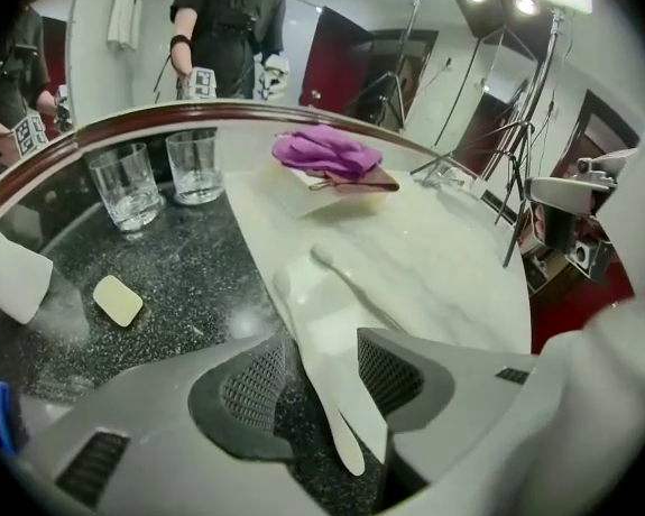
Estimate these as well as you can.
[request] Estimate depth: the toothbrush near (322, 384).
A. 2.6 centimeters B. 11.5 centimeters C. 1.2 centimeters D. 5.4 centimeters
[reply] B
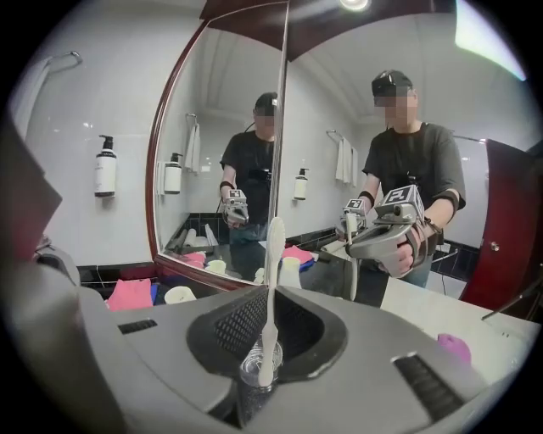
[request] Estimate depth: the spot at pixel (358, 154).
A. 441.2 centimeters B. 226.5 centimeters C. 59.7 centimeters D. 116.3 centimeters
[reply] D
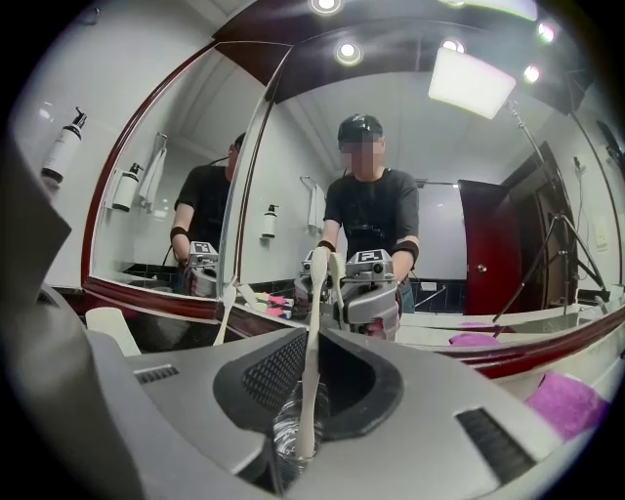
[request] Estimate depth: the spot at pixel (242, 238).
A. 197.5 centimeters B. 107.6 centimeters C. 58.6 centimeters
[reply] C
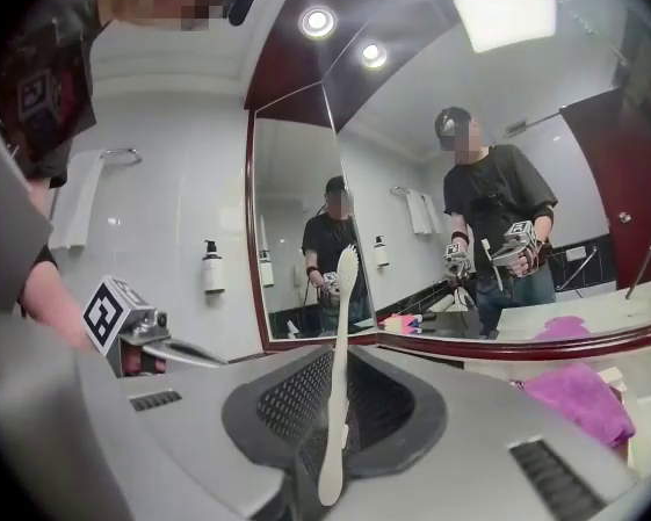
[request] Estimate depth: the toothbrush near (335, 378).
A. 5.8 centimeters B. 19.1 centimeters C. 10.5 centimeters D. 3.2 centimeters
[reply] C
